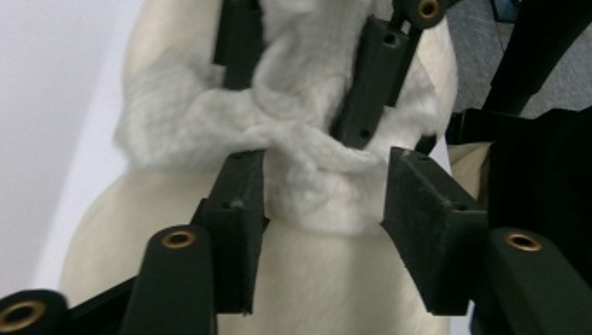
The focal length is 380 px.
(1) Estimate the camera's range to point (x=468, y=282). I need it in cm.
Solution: 7.5
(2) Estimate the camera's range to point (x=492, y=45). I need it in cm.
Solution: 116.2
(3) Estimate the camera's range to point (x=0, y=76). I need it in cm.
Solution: 24.9
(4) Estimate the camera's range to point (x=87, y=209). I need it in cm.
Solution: 21.4
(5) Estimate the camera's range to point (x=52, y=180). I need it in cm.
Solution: 22.3
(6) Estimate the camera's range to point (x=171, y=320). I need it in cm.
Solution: 5.0
